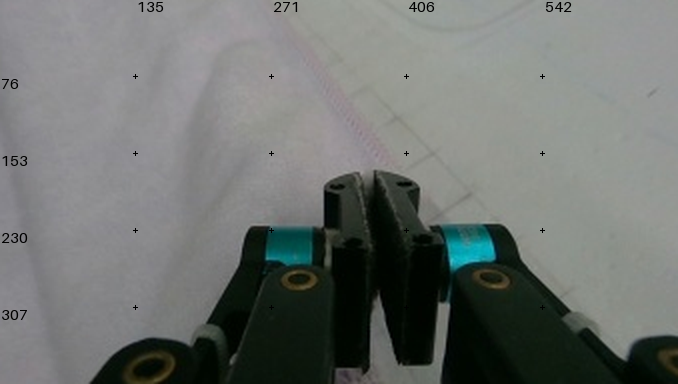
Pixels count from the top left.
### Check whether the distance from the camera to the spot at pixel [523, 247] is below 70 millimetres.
No

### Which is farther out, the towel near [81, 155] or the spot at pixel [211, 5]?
spot at pixel [211, 5]

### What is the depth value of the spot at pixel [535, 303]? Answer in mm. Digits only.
65

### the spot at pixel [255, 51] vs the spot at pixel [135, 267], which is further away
spot at pixel [255, 51]

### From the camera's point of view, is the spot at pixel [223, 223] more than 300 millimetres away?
No

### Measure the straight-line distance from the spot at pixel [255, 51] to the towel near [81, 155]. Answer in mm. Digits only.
82

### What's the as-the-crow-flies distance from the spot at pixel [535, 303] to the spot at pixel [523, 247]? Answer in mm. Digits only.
69

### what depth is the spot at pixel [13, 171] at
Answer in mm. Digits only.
171

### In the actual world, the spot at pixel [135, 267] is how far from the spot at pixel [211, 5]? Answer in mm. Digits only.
127

